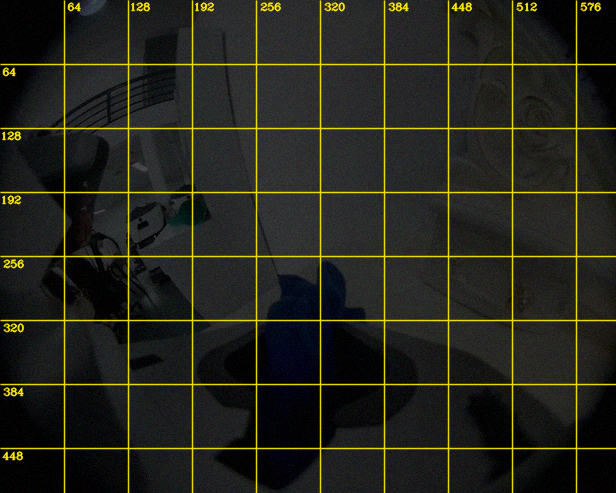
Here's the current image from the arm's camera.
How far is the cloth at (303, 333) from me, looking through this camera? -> About 7.4 cm.
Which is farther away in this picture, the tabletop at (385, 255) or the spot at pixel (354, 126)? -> The spot at pixel (354, 126).
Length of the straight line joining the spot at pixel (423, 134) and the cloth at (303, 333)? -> About 30.0 cm.
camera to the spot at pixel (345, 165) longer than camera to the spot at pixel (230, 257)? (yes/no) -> No.
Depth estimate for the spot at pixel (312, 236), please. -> About 50.8 cm.
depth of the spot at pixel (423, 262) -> About 15.6 cm.
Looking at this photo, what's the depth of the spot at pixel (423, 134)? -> About 15.6 cm.
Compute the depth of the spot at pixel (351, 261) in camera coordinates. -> About 18.8 cm.
